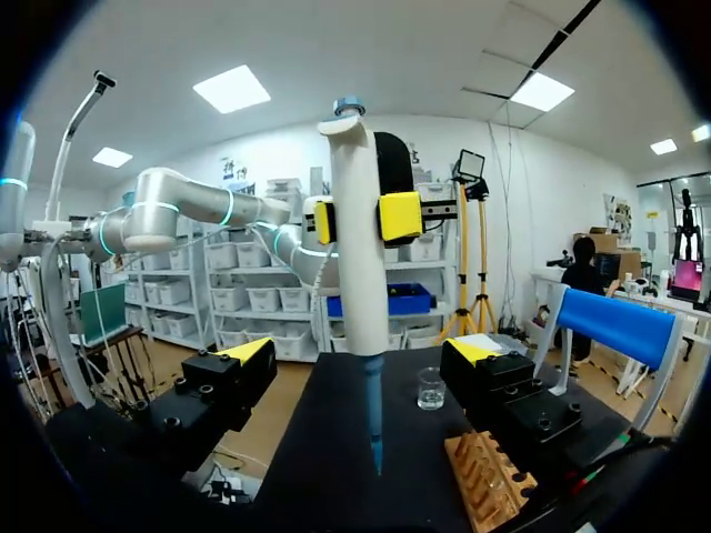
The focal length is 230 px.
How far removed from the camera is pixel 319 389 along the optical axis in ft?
1.734

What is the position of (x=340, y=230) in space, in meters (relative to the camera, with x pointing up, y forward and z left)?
(0.014, 0.114, 0.010)

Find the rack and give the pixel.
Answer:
(489, 479)

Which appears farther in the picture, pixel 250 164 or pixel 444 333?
pixel 250 164

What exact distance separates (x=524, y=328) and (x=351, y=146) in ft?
9.796

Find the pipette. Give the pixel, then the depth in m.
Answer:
[358, 233], 0.111 m

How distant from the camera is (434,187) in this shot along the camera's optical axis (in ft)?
5.950

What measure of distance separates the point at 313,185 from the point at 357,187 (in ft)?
6.293

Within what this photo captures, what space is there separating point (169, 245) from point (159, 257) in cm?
267.4

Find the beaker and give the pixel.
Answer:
(431, 389)

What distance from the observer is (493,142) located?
7.416 ft

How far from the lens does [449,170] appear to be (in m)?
2.319

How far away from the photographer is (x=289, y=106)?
199.2 centimetres

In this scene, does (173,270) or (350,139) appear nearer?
(350,139)

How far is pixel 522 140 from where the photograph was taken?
7.328 feet

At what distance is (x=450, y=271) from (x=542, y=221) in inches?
60.81

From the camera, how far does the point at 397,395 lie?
1.608ft

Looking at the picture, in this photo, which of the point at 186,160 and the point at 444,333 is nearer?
the point at 444,333

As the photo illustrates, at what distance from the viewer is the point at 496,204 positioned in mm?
2297

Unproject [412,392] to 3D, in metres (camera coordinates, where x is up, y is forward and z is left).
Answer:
(-0.322, 0.496, -0.127)
